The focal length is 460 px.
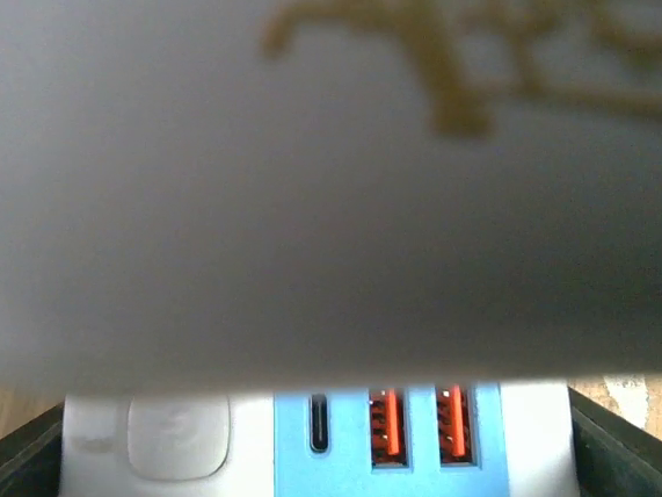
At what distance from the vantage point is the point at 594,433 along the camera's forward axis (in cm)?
6.7

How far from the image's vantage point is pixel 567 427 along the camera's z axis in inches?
2.76

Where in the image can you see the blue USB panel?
[383, 454]

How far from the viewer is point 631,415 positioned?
3.89 inches

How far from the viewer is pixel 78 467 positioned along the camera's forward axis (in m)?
0.065

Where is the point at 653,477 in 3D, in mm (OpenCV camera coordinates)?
(40, 29, 58)

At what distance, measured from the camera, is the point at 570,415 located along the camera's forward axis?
0.072m

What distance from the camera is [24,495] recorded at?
0.058 m

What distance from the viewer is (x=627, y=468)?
2.38 inches

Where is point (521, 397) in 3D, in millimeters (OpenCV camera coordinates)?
(42, 33, 102)

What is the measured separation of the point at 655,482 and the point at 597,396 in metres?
0.046

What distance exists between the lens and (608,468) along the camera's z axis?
0.207 ft
